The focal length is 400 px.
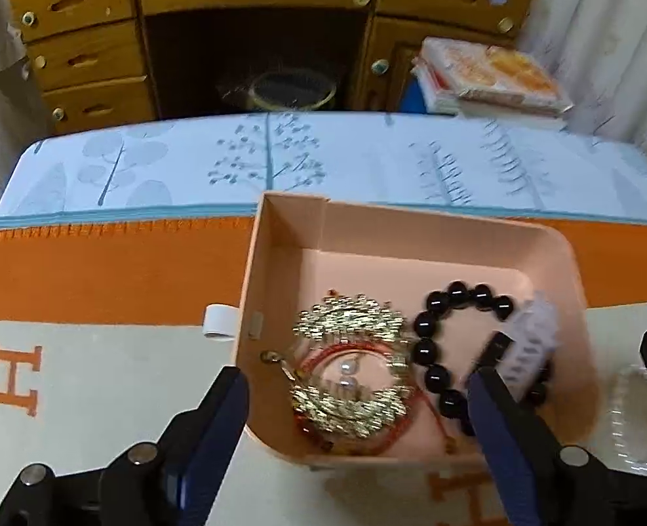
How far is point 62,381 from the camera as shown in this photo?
0.19 m

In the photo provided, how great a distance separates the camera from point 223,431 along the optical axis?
0.303 ft

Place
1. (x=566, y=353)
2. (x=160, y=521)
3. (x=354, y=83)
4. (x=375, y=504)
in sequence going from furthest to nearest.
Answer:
(x=354, y=83)
(x=566, y=353)
(x=375, y=504)
(x=160, y=521)

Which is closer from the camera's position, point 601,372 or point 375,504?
point 375,504

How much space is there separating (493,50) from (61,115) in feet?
3.44

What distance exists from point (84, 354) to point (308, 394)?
13.4 centimetres

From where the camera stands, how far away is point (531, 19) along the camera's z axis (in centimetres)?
71.4

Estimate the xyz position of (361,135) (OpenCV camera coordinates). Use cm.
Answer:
(3.0, -10.4, 31.6)

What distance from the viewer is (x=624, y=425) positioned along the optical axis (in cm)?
18.9

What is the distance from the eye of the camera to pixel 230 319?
0.618 feet

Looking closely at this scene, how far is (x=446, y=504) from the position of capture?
0.557ft

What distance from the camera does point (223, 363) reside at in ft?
0.68

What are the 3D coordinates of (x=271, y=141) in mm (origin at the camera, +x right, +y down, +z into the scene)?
(-41, -94, 304)

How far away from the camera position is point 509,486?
2.89 inches

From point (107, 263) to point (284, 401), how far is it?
0.15 m

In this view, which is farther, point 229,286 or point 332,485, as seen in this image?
point 229,286

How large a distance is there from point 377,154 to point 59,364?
267 millimetres

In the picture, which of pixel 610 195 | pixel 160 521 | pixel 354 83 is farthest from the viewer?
pixel 354 83

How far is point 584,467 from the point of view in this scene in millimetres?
63

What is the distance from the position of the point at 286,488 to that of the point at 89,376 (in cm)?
12.5

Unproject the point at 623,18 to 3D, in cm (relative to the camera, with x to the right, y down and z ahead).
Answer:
(52.9, -45.3, 47.5)

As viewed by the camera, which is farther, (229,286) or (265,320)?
(229,286)

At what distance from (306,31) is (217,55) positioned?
0.966 feet
